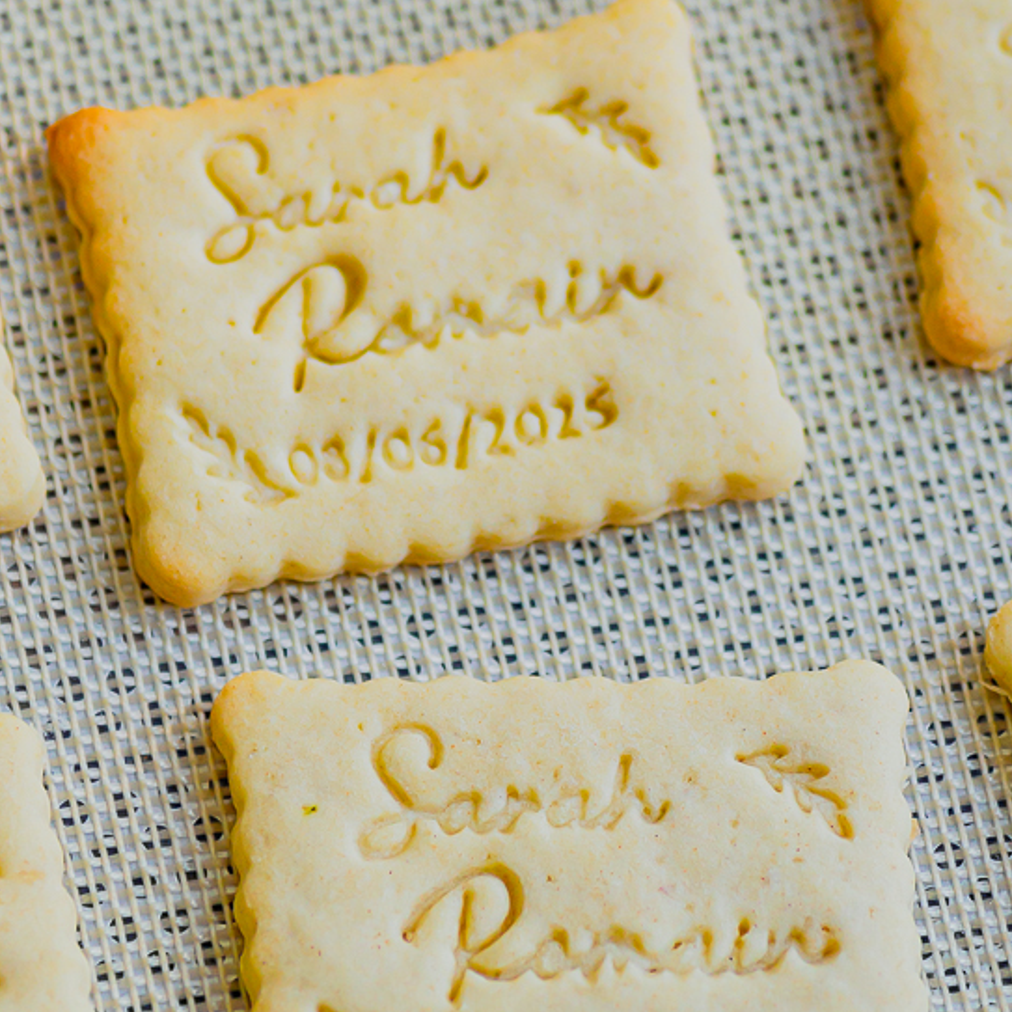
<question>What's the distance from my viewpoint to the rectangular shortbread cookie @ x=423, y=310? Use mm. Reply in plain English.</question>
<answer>From the viewpoint of this photo, the rectangular shortbread cookie @ x=423, y=310 is 298 mm away.</answer>
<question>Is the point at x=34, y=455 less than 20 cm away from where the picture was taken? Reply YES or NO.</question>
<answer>NO</answer>
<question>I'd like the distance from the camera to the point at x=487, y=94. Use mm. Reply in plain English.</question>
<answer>The distance from the camera to the point at x=487, y=94 is 304 mm.</answer>
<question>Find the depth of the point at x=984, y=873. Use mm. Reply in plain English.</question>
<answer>From where the picture was taken, the point at x=984, y=873 is about 294 mm away.</answer>
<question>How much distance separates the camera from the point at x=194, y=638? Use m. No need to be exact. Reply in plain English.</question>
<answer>Looking through the camera, the point at x=194, y=638 is about 0.30 m away.</answer>
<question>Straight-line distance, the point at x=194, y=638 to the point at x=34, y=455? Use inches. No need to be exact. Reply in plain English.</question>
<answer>The point at x=194, y=638 and the point at x=34, y=455 sit about 1 in from each other.</answer>
